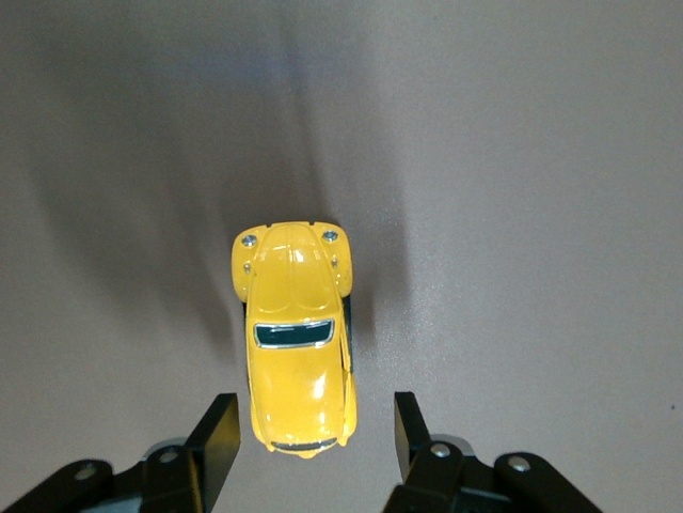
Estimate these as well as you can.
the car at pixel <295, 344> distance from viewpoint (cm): 14
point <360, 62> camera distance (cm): 15
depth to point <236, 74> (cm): 15
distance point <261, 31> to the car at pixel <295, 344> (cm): 11
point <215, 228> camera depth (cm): 16
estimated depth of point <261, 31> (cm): 15
